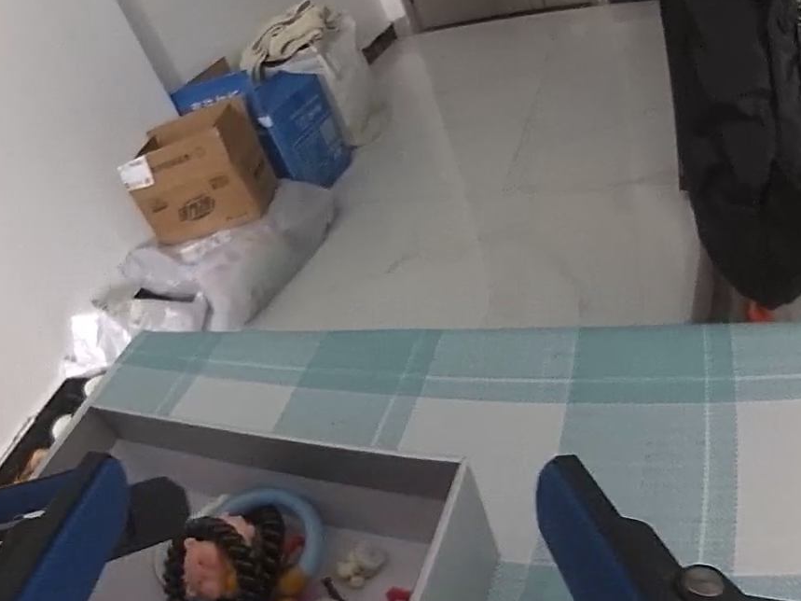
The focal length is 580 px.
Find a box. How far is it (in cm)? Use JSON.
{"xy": [203, 176], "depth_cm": 111.8}
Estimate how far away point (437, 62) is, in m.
1.951
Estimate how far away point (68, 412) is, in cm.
102.7
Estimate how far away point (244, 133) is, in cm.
116.6
